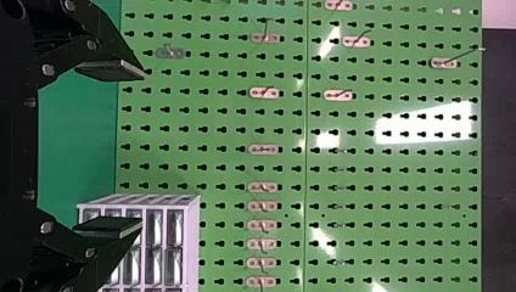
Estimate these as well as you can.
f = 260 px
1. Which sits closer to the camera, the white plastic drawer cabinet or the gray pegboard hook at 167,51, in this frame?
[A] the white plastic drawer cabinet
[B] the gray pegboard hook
[A] the white plastic drawer cabinet
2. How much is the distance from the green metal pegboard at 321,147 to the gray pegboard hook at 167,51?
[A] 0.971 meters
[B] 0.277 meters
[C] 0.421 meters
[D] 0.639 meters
[C] 0.421 meters
